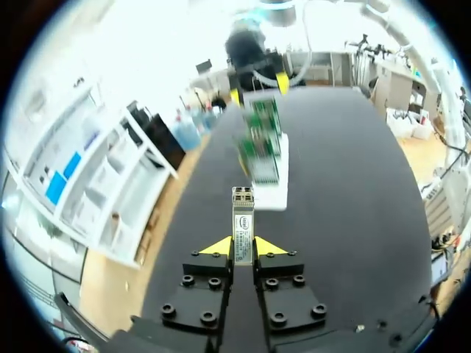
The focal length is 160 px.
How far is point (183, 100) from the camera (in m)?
2.037
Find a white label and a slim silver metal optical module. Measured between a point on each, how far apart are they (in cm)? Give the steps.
White label: pixel (243, 220), depth ~ 10.1 cm
Slim silver metal optical module: pixel (243, 194), depth ~ 10.3 cm
Gap in the image plane ~ 1.8 cm
Depth gap = 10.3 - 10.1 = 0.2 cm
Total distance = sqrt(gap in the image plane**2 + depth gap**2) = sqrt(1.8**2 + 0.2**2) = 1.8 cm
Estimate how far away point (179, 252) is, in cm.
31.5
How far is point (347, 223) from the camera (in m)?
0.243
